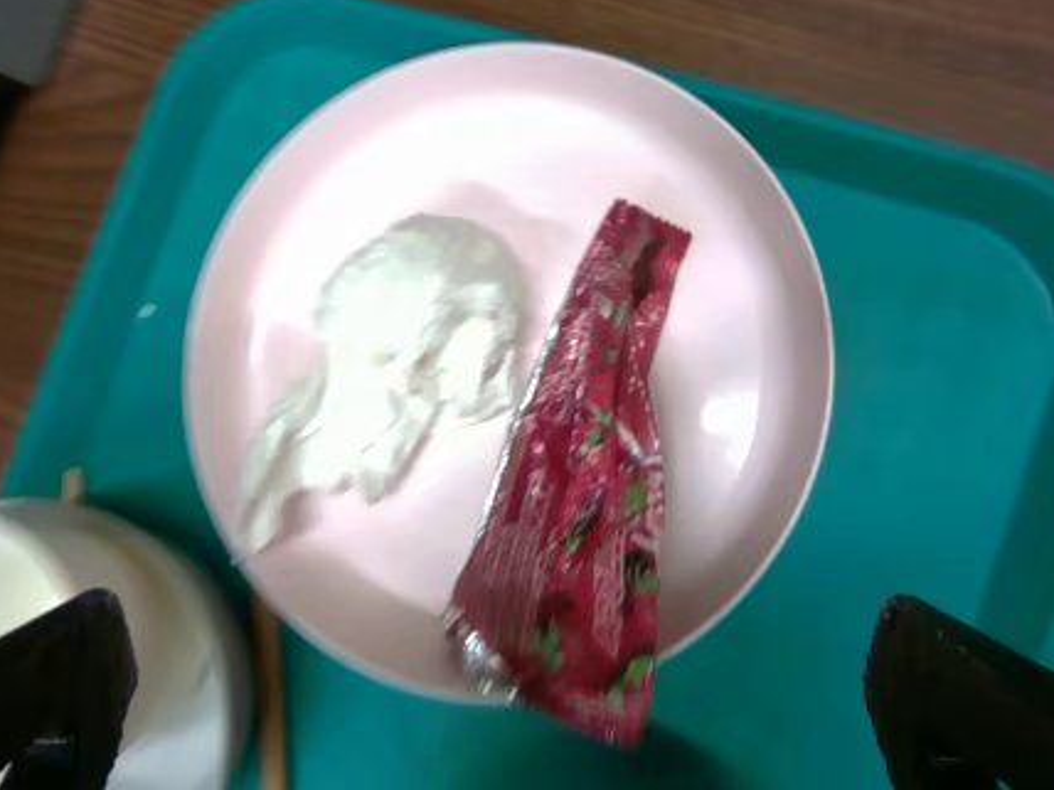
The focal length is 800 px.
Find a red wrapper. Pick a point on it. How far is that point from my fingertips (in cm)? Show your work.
Where the fingertips would meet: at (493, 637), depth ≈ 9.5 cm
Red wrapper: at (575, 483), depth ≈ 21.0 cm
Forward = object depth − fingertip depth = 21.0 − 9.5 = 11.5 cm
Right of the fingertips ≈ 2.1 cm
Down from the fingertips ≈ 0.2 cm
Distance = √(forward² + right² + down²) = √(11.5² + 2.1² + 0.2²) = 11.7 cm
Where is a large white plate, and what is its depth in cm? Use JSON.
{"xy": [703, 225], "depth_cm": 22.3}
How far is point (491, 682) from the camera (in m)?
0.206
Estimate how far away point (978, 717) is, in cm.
7.4
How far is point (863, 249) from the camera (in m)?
0.228
